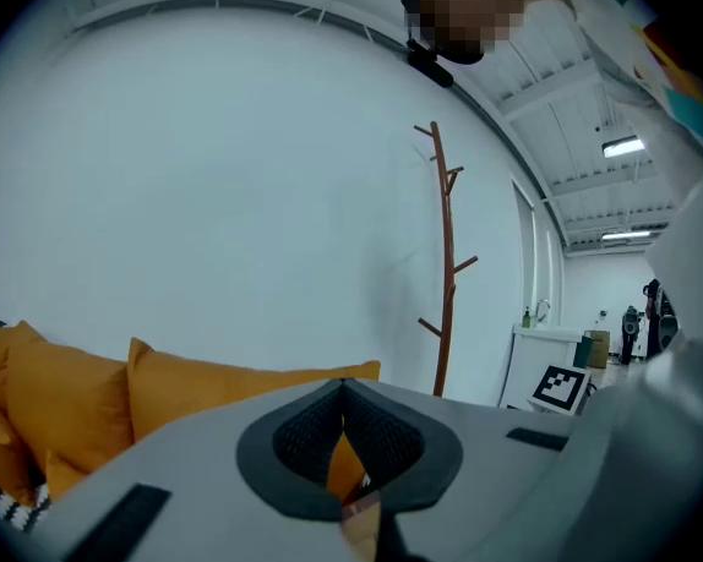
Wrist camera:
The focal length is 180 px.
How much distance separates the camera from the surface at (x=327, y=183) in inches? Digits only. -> 23.4
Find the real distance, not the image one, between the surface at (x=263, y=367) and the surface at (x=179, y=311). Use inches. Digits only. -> 11.7
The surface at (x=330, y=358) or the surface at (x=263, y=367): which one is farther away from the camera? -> surface at (x=330, y=358)
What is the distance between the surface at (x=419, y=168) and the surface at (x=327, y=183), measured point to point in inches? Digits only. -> 19.6
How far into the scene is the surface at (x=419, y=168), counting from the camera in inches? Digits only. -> 31.2
